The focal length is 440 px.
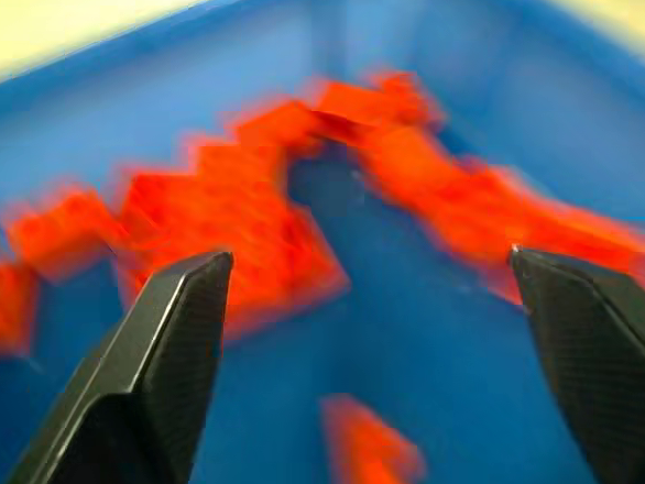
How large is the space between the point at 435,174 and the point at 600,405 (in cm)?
10.6

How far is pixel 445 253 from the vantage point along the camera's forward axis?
0.16 metres

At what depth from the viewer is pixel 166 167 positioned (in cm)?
17.4

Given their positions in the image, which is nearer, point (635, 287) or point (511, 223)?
point (635, 287)

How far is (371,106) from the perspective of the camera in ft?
0.60

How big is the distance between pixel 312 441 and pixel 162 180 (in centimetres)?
10.5

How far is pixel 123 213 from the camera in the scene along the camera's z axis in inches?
6.13

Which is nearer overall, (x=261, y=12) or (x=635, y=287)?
(x=635, y=287)

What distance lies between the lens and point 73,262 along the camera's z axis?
15.5 centimetres

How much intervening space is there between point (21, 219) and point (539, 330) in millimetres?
167

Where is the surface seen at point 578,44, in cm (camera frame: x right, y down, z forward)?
(8.4, -6.5, 14.3)

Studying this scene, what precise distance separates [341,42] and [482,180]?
0.288 ft

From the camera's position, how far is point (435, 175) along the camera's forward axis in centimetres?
16.4

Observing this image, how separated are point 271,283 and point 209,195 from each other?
0.140ft

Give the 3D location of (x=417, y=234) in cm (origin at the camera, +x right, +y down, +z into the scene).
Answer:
(3.6, -0.3, 16.5)

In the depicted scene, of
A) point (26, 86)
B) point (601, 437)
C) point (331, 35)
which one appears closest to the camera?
point (601, 437)

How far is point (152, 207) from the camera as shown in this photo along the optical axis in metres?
0.16

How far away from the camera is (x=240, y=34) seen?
6.36 inches

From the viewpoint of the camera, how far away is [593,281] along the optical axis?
7.5 centimetres

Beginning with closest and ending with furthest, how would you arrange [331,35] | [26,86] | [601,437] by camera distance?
[601,437] → [26,86] → [331,35]

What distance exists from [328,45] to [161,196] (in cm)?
9.7

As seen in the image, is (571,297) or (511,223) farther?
(511,223)

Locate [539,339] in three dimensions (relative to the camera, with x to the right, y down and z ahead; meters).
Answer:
(0.045, 0.020, 0.091)
